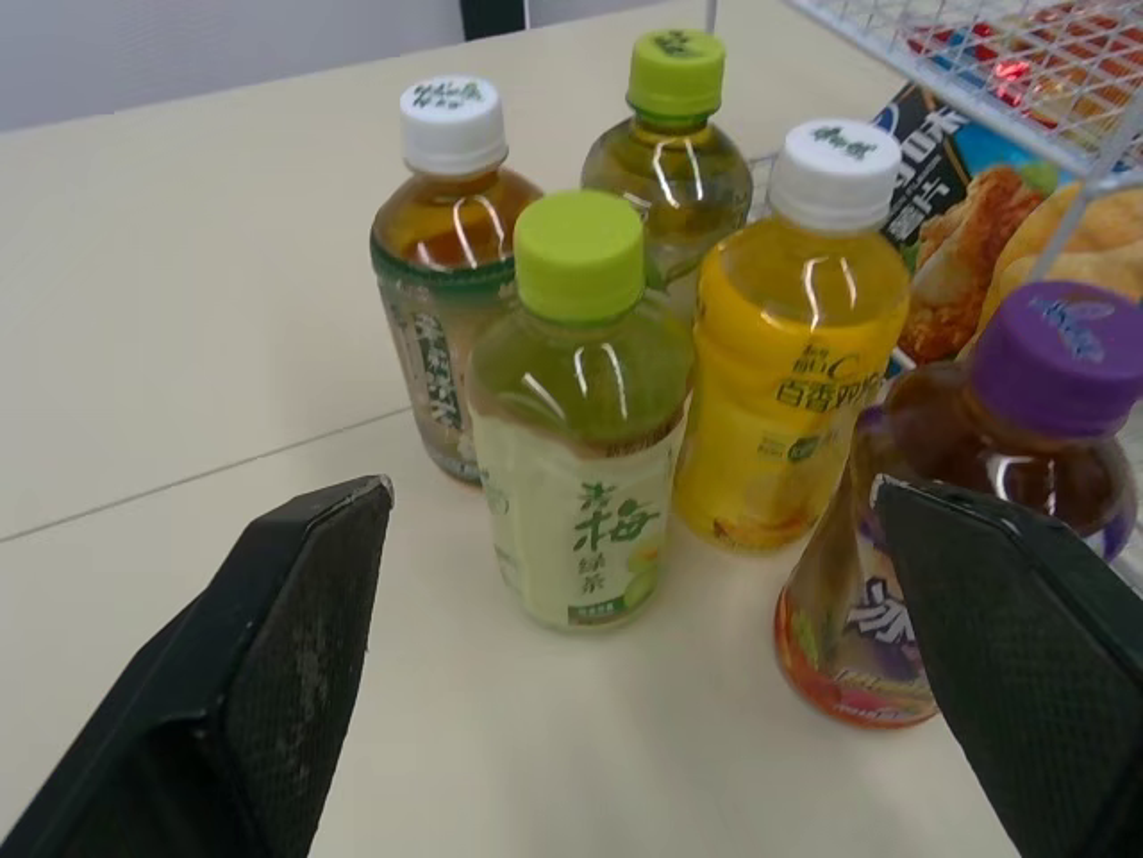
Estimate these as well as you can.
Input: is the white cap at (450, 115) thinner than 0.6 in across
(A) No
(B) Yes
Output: A
